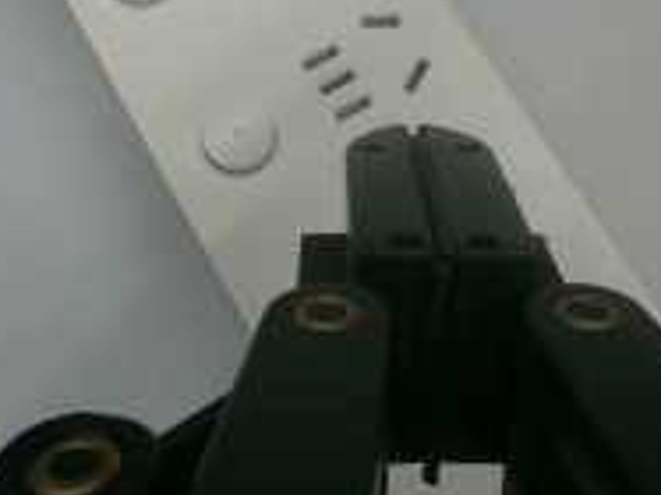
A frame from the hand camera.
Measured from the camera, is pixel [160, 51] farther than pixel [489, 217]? yes
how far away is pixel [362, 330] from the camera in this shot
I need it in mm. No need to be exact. About 75mm from the camera.
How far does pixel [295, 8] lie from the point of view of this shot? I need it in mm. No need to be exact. It's about 157mm away.
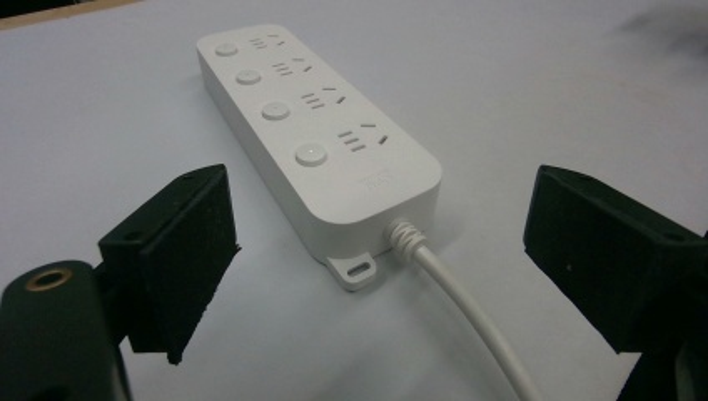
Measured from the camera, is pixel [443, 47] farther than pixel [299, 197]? yes
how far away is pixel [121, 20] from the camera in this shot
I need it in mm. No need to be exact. About 368mm from the camera.
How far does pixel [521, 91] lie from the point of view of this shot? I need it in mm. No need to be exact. It's about 281mm away.
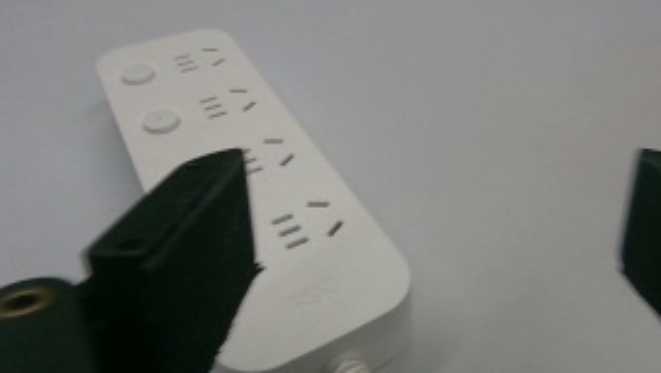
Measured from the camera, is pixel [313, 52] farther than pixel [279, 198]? yes
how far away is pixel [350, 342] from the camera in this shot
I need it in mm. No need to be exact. About 161mm from the camera.
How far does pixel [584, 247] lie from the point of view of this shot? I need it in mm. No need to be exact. It's about 213mm away.
